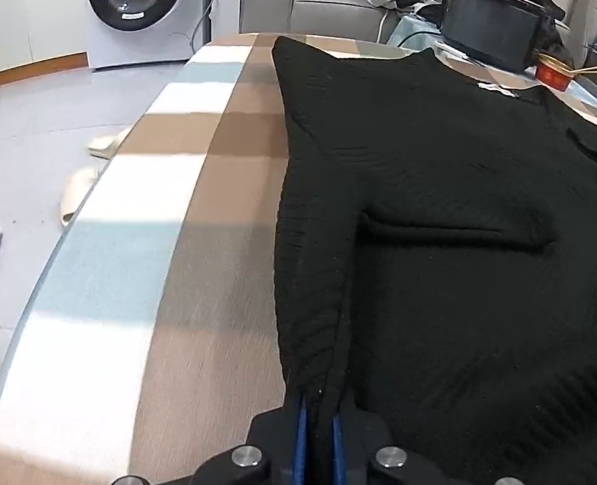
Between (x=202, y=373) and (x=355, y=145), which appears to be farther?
(x=355, y=145)

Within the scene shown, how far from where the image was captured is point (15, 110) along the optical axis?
1.535 meters

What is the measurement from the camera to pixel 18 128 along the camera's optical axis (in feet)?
4.590

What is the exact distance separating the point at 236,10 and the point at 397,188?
6.131 feet

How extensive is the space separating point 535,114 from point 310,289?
443 millimetres

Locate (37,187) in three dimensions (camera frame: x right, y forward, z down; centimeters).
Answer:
(-88.2, 108.1, -21.1)

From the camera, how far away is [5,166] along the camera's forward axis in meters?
1.182

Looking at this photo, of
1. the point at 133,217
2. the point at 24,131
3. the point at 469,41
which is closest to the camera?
the point at 133,217

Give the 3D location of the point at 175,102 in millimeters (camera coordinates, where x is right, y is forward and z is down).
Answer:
(-117, 340, -136)

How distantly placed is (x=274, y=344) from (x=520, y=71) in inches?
47.45

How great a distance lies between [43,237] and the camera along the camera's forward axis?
0.922m

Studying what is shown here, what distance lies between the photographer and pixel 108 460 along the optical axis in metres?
0.123

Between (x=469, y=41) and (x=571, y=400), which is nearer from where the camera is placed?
(x=571, y=400)

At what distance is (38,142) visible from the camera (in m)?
1.296

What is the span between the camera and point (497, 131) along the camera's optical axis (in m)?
0.334

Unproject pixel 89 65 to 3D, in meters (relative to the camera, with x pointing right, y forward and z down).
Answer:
(-1.182, 1.796, -1.040)

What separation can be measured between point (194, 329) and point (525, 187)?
0.858 feet

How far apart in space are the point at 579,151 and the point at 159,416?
48.6cm

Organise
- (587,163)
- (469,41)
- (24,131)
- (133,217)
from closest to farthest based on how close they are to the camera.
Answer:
(133,217)
(587,163)
(469,41)
(24,131)

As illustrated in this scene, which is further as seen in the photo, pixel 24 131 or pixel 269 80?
pixel 24 131

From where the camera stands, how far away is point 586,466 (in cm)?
11.9

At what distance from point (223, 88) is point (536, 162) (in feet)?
1.023

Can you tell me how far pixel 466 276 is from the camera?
19.5 cm
